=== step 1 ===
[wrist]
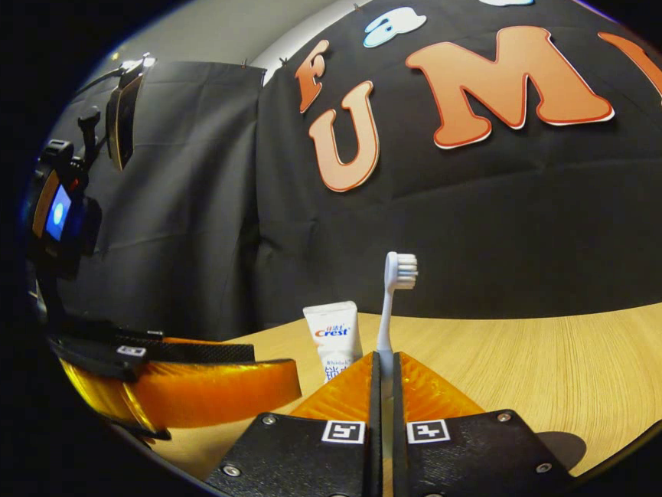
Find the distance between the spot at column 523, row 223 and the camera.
about 32.0cm
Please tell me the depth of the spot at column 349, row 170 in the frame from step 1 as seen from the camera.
about 62.8cm
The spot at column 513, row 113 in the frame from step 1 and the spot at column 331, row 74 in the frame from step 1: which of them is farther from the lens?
the spot at column 331, row 74 in the frame from step 1
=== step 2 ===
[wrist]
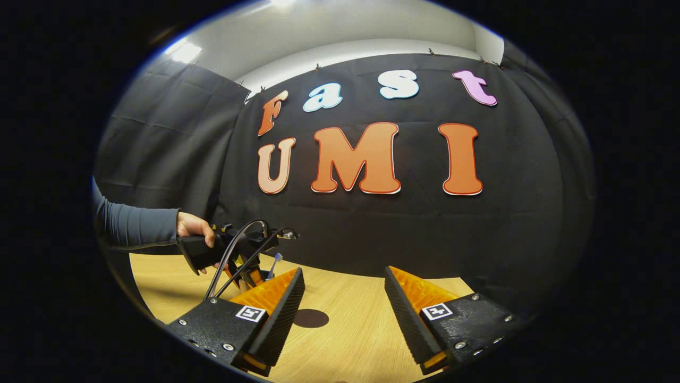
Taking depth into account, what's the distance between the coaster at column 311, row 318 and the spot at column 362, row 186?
about 52.0cm
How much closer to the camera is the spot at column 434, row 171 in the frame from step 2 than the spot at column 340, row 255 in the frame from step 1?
18.7cm
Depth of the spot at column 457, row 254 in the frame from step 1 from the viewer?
about 43.7cm
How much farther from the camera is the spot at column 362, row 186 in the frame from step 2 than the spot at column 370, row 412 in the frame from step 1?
55.5cm
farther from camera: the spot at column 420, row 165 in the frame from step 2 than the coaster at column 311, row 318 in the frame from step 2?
yes
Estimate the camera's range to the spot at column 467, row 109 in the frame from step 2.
about 45.8cm
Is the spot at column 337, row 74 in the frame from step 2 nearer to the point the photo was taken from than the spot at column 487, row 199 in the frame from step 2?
no
